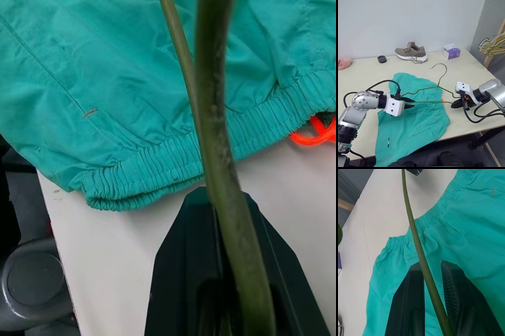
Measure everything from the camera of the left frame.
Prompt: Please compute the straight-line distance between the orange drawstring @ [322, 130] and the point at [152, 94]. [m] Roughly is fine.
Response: 0.10

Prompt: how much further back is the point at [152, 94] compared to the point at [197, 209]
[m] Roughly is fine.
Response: 0.08

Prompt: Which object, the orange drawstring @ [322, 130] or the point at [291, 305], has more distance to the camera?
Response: orange drawstring @ [322, 130]

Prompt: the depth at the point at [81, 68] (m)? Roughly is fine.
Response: 0.17

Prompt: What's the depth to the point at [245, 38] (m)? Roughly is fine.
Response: 0.15

